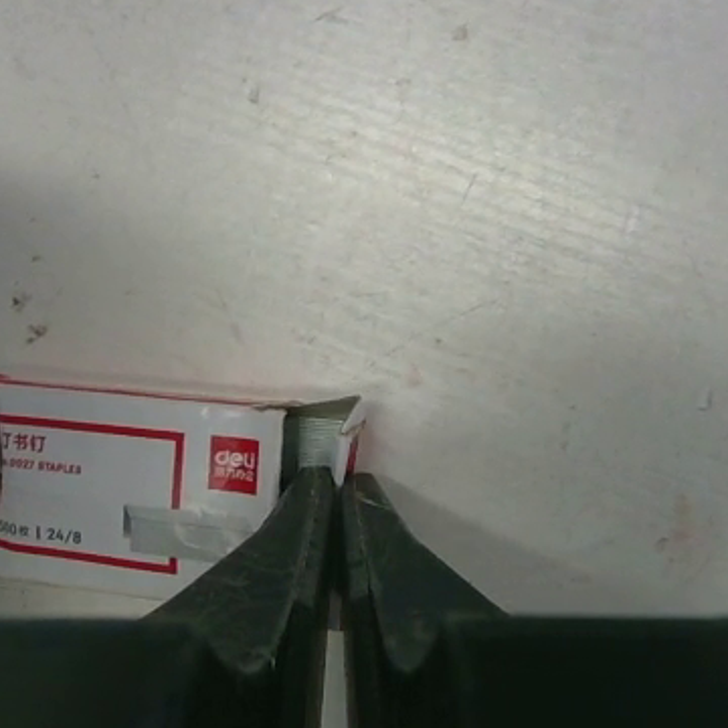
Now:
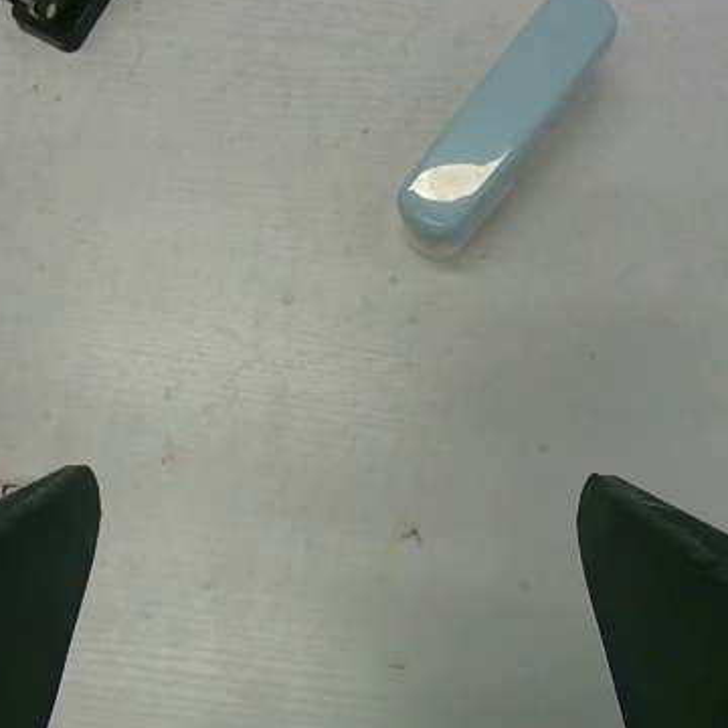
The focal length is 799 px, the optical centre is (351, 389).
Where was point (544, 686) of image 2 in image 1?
out of view
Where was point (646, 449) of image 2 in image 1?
out of view
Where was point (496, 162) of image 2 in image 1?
out of view
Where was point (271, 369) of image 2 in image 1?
out of view
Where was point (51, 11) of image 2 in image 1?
out of view
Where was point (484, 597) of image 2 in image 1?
out of view
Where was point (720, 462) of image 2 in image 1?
out of view
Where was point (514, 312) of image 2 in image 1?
out of view
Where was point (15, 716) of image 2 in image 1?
on the gripper
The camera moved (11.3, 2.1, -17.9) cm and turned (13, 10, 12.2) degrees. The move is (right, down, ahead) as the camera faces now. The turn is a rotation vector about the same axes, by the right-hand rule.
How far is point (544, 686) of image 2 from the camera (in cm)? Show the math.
Match in image 1: out of view, so can't triangulate
Estimated depth ≈ 30.0 cm
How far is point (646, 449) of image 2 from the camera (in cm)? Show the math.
Match in image 1: out of view, so can't triangulate
Estimated depth ≈ 30.8 cm
